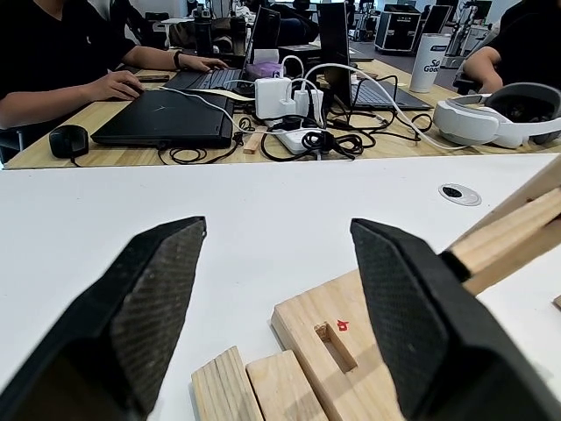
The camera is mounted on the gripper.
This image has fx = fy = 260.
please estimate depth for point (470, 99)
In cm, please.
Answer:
It's 64.3 centimeters away.
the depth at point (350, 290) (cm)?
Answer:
Around 23.5 centimeters.
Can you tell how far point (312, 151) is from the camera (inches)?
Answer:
That's 19.5 inches.
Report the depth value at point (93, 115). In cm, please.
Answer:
Its depth is about 66.2 centimeters.
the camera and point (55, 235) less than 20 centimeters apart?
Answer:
no
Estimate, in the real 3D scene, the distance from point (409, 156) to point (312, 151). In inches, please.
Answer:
Roughly 7.7 inches in a straight line.
